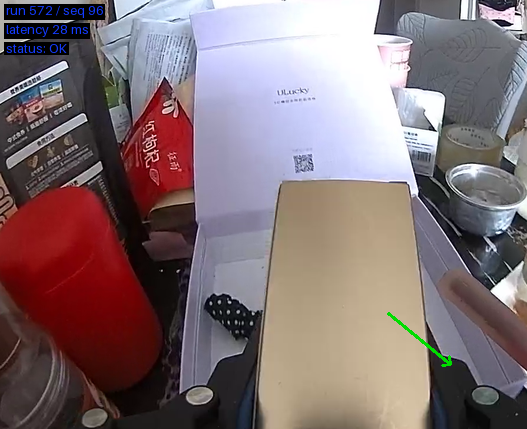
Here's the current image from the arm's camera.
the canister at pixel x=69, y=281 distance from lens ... 20.6 cm
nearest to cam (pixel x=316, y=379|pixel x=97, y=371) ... Pixel x=316, y=379
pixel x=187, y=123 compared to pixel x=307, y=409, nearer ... Pixel x=307, y=409
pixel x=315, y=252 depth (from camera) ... 10.3 cm
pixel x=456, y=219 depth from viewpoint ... 35.8 cm
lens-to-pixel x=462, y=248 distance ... 34.5 cm
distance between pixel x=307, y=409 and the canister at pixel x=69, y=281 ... 18.8 cm
